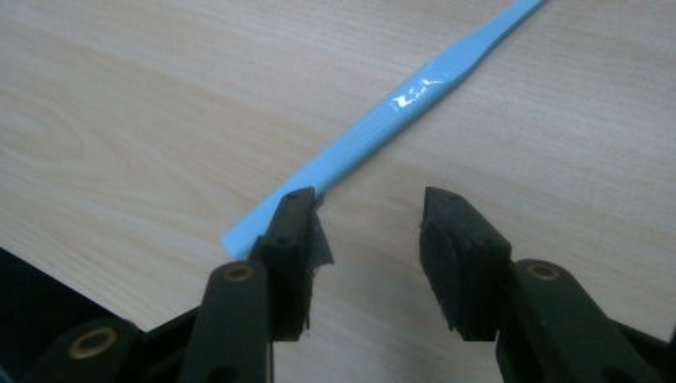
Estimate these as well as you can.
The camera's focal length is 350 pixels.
depth reading for point 410,345 (inches) = 5.3
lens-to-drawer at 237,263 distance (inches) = Not in view.
the blue stick at 383,120 depth (inches) = 4.9
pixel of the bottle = Not in the image.
